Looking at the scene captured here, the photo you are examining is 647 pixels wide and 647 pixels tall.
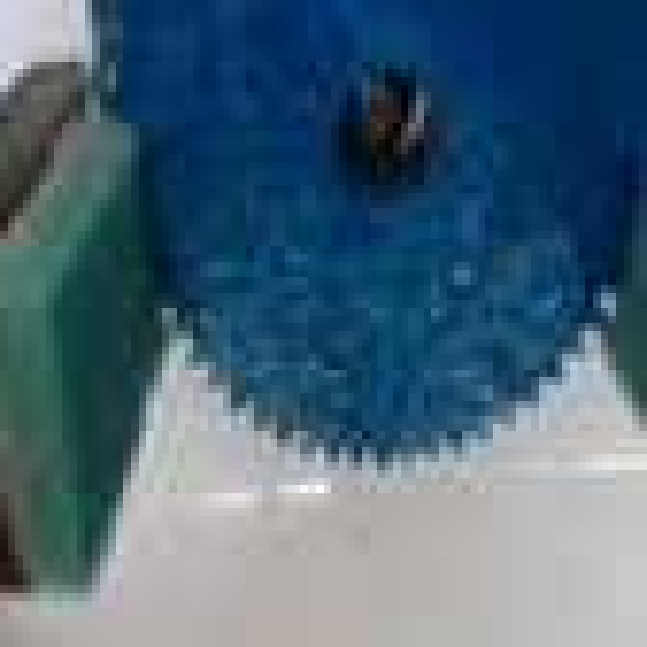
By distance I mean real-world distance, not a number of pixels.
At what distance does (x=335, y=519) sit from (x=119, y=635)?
0.479 ft

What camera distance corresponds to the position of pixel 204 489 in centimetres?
31.0

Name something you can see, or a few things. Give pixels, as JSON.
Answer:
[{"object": "blue gear", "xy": [365, 250]}]

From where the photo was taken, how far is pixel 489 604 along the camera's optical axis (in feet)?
1.025

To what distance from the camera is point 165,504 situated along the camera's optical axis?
31.1 cm

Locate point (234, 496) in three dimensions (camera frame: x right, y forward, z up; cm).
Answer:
(-5.1, 31.2, -9.5)

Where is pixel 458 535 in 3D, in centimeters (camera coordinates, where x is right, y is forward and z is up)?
(7.4, 31.4, -11.9)

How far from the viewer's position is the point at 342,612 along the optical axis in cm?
32.0

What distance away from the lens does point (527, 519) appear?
0.312m

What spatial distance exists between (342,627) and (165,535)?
117 mm

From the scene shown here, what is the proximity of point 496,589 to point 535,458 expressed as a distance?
81 mm

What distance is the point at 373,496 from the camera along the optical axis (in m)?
0.311

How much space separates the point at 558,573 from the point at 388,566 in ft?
0.332

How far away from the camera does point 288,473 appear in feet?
1.013

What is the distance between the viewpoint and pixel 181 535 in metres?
0.315
